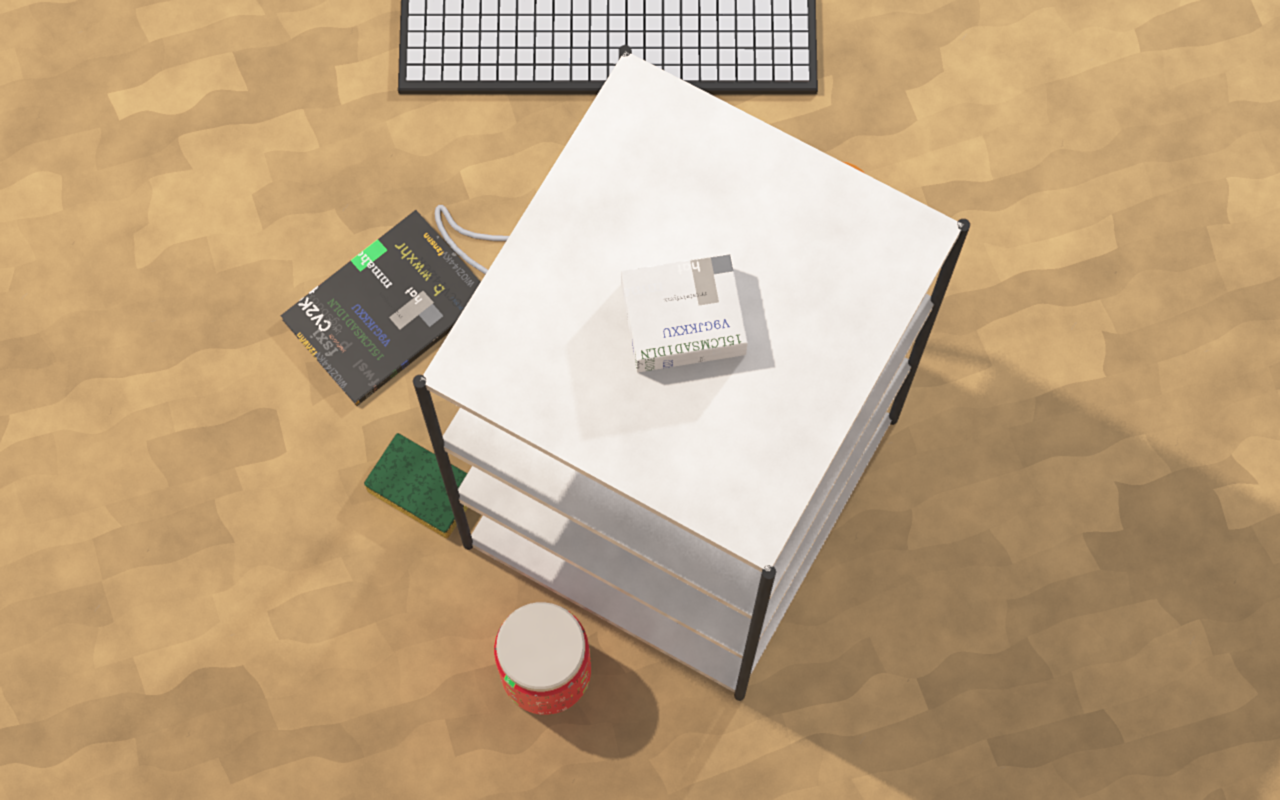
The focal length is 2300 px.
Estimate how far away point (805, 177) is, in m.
1.79
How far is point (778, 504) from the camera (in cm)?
171.7
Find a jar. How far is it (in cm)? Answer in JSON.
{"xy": [543, 658], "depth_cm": 208.5}
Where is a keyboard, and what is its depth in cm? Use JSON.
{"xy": [592, 39], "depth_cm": 238.7}
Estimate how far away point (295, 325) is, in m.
2.30
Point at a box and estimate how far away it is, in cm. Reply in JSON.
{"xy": [683, 313], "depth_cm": 173.1}
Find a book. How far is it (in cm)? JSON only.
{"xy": [383, 307], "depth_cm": 230.2}
